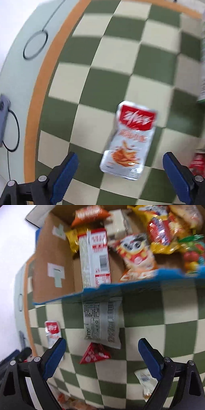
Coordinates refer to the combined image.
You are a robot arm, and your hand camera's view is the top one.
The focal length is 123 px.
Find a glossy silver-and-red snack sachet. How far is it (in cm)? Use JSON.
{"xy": [129, 140], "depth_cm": 20.3}
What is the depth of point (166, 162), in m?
0.110
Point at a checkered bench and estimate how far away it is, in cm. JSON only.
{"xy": [103, 63], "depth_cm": 21.0}
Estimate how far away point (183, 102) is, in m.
0.198
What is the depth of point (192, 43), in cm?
19.4
